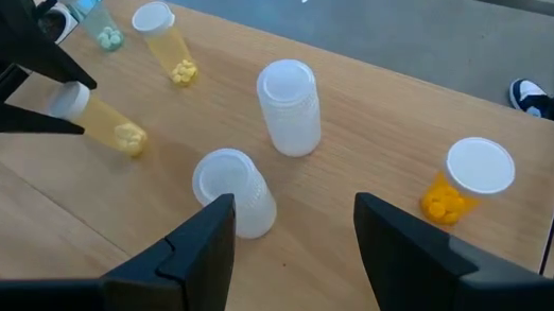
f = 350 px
the orange bottle seen at (463, 182) vs pixel (439, 136), which is further away
Format: JSON
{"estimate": "pixel (439, 136)"}
Along the viewing direction, how far away is pixel (324, 211) in centimetres? Format: JSON
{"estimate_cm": 21.1}
which of pixel (311, 27) and pixel (513, 132) does the camera see from farther away
Format: JSON
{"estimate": "pixel (311, 27)"}
Compute the depth of pixel (281, 244) in camera coordinates. Use centimetres. Format: JSON
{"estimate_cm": 20.7}
